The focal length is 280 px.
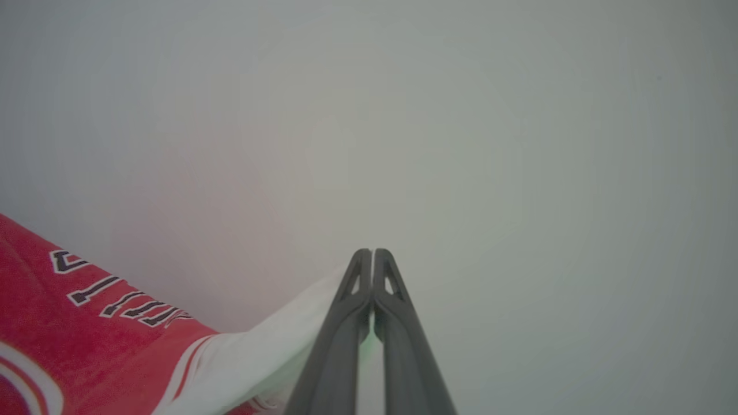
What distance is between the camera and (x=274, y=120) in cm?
22.8

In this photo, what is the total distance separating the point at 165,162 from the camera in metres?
0.272

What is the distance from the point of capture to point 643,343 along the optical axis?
211 millimetres

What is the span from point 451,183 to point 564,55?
0.167 meters

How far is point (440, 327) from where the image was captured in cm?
24.1

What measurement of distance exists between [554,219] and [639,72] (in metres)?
0.169

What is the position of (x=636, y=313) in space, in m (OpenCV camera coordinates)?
(0.200, 0.080, 0.207)

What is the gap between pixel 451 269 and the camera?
22.8cm

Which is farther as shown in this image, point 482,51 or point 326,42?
point 482,51

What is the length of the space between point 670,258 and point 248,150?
12.93 inches

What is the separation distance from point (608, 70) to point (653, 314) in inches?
8.05

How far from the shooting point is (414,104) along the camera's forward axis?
0.682ft

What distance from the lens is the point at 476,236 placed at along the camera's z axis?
0.218 m

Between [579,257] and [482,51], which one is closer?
[579,257]

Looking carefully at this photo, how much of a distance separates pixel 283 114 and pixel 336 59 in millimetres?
58

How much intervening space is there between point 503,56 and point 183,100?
28.2cm

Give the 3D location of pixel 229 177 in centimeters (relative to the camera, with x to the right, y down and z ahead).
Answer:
(-12.2, -2.6, 25.1)

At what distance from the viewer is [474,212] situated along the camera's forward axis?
215mm

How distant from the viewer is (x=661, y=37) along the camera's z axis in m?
0.242

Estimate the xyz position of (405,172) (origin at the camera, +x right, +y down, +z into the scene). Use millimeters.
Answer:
(27, -26, 218)

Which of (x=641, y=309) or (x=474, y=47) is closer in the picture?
(x=641, y=309)
